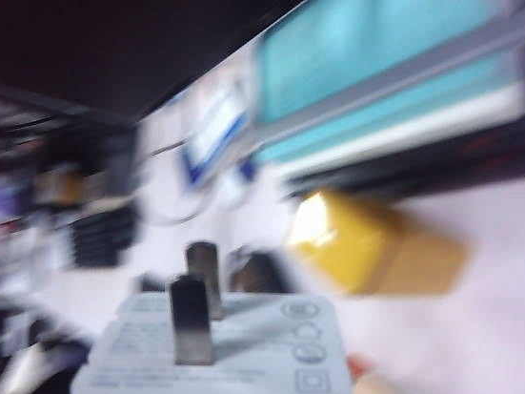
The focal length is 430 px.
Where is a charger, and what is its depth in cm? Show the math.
Location: (218, 383)
Opposite edges: (93, 350), (343, 350)
Size in the image = 343 - 93 = 250 px
Real size ≈ 4.6 cm
Distance from the camera = focal length · real size / size in the image = 430 · 4.6 / 250 = 7.9 cm
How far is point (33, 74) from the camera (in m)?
0.41
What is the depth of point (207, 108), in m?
0.78
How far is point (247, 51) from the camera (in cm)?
69.5
